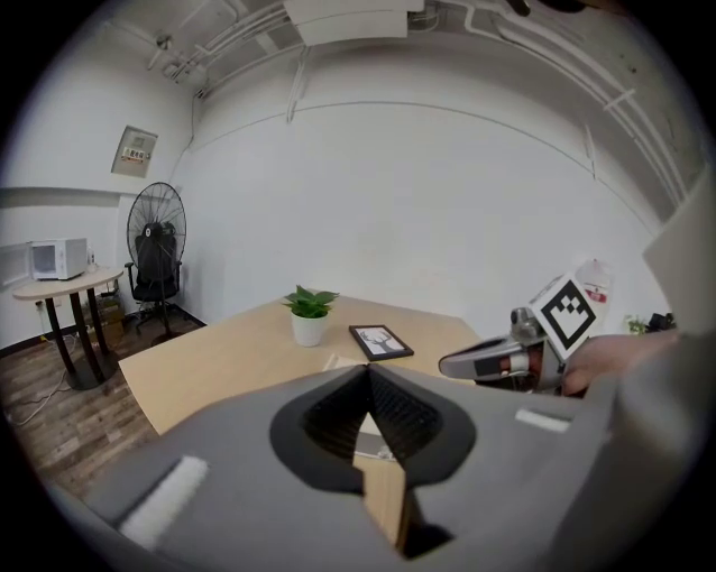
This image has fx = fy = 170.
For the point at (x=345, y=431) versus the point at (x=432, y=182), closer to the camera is the point at (x=345, y=431).
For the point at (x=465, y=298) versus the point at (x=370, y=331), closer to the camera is the point at (x=370, y=331).
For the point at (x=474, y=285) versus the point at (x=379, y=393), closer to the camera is the point at (x=379, y=393).
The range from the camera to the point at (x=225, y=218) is 1.243 metres.
